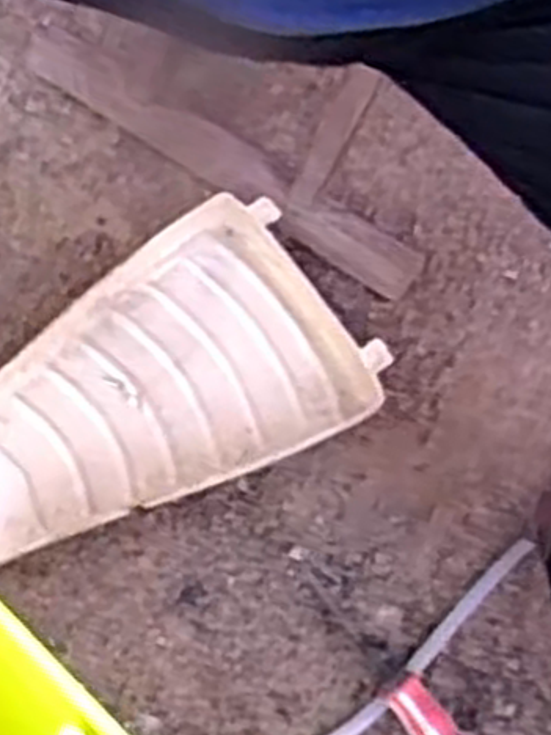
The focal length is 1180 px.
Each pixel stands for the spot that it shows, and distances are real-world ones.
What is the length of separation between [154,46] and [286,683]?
17.11 inches

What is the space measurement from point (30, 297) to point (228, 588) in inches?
9.44

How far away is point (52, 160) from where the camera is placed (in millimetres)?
838

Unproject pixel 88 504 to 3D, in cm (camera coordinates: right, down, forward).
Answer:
(-11.7, 8.6, 72.9)

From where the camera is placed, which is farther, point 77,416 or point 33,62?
point 33,62

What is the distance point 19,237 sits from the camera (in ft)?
2.673

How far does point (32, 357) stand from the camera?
754 mm

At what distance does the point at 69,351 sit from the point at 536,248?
0.329m

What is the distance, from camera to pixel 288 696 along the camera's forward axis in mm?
727

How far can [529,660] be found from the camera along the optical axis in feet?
2.450

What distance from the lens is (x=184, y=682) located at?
0.738 meters

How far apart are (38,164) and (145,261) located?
0.391 ft

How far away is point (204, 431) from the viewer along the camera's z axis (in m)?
0.758

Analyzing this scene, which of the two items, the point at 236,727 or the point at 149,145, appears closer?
the point at 236,727

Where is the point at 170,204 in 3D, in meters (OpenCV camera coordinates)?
(-0.076, -0.116, 0.837)

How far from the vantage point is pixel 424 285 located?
2.705 feet

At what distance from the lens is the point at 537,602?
759mm

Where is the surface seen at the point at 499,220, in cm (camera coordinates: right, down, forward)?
(15.5, -10.3, 84.7)

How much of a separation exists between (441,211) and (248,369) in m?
0.187

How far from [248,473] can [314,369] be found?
0.084 m

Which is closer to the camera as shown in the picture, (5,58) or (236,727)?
(236,727)
